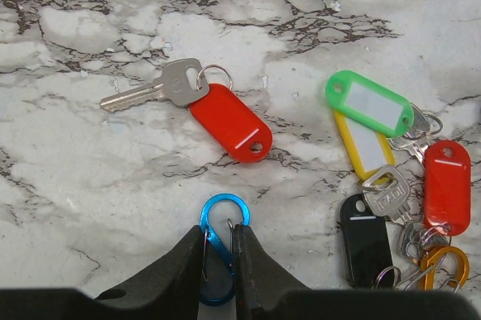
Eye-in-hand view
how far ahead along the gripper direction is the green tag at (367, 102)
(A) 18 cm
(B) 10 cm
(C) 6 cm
C
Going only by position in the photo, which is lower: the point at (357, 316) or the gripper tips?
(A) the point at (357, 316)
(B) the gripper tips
A
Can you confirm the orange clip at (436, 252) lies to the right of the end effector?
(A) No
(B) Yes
B
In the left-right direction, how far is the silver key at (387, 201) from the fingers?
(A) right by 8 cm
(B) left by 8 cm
A
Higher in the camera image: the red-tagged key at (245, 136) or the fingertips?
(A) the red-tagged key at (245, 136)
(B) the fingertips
A
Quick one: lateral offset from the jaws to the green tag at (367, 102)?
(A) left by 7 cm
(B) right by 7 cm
B
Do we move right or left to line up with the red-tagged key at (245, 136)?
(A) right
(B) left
A
